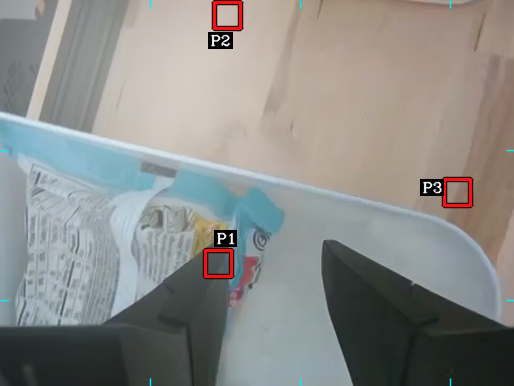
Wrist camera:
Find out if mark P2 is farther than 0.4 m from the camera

No

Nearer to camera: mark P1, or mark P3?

Mark P1 is the nearer one.

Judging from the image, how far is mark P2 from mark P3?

About 0.150 m.

